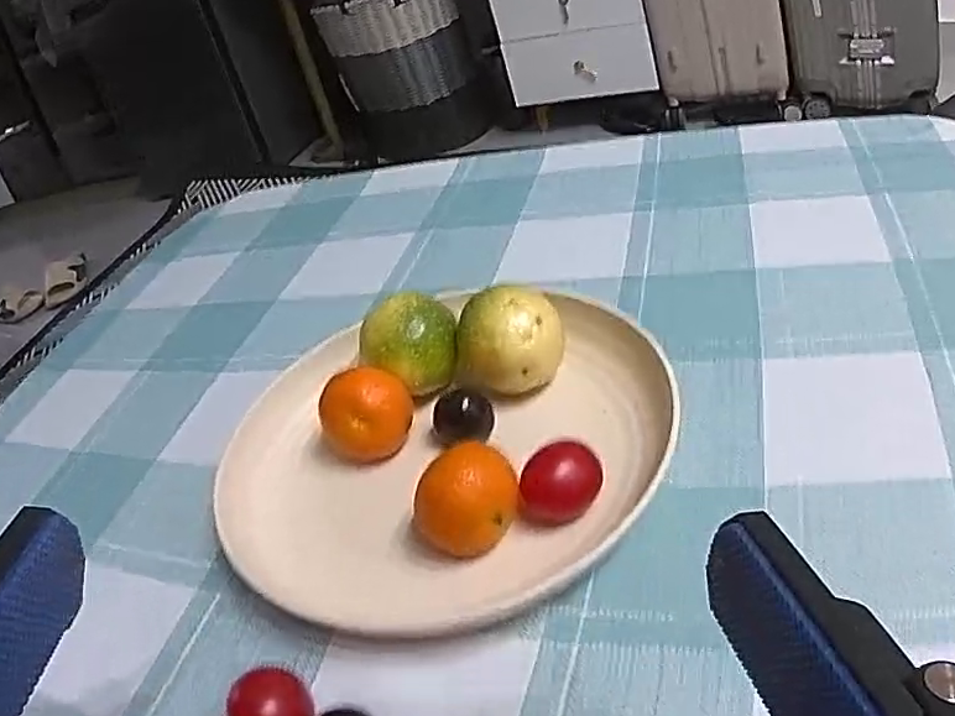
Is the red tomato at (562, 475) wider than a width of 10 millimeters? Yes.
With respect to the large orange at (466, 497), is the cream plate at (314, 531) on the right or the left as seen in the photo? Left.
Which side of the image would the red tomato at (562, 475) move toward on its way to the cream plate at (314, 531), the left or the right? Left.
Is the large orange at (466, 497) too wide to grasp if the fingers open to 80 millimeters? No.
